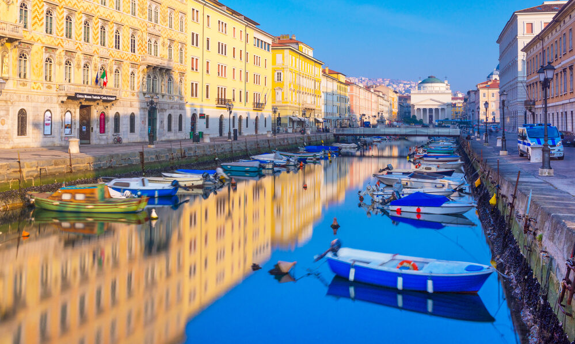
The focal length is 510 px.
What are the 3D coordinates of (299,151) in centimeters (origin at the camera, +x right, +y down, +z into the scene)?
(154, -277, 6825)

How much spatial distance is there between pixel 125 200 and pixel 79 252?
681 centimetres

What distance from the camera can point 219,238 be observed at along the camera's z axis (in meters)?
21.2

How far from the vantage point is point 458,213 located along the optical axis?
25.9 metres

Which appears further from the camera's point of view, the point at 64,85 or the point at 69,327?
the point at 64,85

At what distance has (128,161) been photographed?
35.6m

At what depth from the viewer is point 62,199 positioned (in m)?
24.8

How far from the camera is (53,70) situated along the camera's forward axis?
1539 inches

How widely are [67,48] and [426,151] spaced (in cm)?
4437

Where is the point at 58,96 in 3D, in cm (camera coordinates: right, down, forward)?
(-1767, -582, 3944)

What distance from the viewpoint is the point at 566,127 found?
50438mm

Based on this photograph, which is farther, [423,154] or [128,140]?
[423,154]

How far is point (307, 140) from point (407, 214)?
53209mm

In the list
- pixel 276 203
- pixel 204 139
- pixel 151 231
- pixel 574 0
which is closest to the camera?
pixel 151 231

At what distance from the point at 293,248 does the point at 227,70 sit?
51839 millimetres

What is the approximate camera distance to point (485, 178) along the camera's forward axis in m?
31.6

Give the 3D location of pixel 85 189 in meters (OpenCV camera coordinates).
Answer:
(-9.84, 0.87, 24.91)

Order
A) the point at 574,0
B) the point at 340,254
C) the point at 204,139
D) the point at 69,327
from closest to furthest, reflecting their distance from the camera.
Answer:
the point at 69,327 → the point at 340,254 → the point at 574,0 → the point at 204,139

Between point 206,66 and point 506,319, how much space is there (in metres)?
54.6

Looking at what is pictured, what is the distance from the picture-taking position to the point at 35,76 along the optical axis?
3741cm

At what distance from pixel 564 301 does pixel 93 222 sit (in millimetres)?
19384

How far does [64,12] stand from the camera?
39781 millimetres

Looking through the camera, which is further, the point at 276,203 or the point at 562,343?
the point at 276,203
